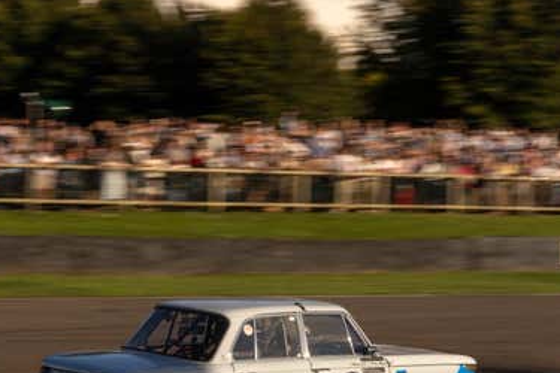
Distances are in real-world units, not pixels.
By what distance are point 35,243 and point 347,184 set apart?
8.38m

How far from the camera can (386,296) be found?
73.9 feet

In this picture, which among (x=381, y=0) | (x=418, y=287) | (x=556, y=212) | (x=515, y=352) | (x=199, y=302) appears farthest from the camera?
(x=381, y=0)

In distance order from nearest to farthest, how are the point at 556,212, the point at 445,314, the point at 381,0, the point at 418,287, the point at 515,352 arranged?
the point at 515,352, the point at 445,314, the point at 418,287, the point at 556,212, the point at 381,0

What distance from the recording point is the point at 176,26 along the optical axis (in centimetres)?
5238

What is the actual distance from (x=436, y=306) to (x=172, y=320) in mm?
11489

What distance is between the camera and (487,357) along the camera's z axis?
1631 centimetres

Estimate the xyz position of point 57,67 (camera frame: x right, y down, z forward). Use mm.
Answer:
(-8416, -4488, 50967)

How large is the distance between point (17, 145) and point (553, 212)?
512 inches

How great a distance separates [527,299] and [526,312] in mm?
2264

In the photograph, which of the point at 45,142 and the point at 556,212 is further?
the point at 556,212

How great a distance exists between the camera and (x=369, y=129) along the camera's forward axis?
97.8 ft

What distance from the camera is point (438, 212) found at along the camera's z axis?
30.2 metres

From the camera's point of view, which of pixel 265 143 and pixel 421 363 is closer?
pixel 421 363

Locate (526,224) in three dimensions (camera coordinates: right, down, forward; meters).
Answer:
(5.64, 0.87, 30.82)

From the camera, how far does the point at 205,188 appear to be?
88.3ft

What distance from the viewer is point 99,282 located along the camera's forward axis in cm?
2237

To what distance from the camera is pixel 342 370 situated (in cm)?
1044

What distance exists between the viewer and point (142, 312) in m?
19.2

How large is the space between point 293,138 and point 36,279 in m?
8.28

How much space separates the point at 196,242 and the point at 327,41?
1029 inches

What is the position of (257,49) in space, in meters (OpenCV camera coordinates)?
(-0.78, -4.76, 47.05)
